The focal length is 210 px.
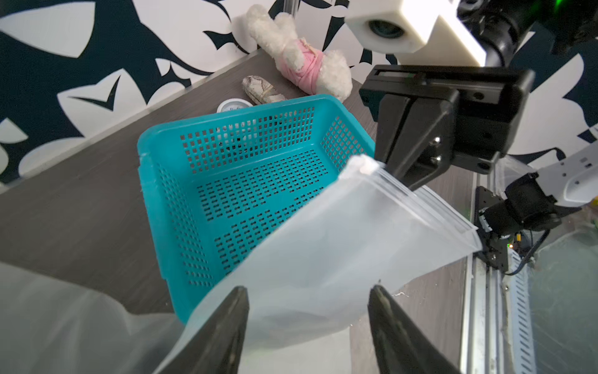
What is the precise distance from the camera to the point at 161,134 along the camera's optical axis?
0.294m

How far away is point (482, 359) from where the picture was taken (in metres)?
0.337

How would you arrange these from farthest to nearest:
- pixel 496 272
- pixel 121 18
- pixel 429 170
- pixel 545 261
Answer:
pixel 545 261 → pixel 496 272 → pixel 121 18 → pixel 429 170

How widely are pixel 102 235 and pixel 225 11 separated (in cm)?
51.1

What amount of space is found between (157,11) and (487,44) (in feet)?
1.675

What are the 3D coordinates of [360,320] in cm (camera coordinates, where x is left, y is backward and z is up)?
(-8.6, -32.7, -20.6)

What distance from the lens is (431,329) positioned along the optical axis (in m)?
0.344

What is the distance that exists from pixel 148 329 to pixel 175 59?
0.475 m

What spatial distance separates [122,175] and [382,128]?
0.426 metres

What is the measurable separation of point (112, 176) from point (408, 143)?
451mm

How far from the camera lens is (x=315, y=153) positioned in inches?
18.84

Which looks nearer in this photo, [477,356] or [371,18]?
[371,18]

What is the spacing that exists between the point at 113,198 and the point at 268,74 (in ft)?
1.493

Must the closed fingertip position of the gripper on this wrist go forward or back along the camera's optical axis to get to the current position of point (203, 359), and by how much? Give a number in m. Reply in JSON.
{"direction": "back", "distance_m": 0.036}

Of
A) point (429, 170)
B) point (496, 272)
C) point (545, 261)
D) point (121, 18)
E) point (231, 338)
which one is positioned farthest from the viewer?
point (545, 261)

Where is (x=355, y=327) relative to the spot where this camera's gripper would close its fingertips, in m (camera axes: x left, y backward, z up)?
(-0.077, -0.225, -0.162)

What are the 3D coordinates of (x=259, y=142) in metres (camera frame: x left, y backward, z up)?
(0.088, -0.407, 0.068)

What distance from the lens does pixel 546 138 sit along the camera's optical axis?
1.905 ft

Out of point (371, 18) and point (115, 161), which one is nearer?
point (371, 18)

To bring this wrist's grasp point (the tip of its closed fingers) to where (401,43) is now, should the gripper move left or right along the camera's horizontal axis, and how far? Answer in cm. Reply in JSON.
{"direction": "right", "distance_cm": 4.7}

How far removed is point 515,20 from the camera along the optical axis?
0.147 metres

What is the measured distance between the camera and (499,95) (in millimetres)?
122

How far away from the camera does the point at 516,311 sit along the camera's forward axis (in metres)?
0.392

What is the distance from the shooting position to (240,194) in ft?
1.263

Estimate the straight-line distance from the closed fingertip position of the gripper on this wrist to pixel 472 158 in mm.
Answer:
152

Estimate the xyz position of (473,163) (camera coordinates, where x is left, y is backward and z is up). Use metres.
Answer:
(-0.126, -0.157, 0.011)

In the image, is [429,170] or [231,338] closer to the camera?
[231,338]
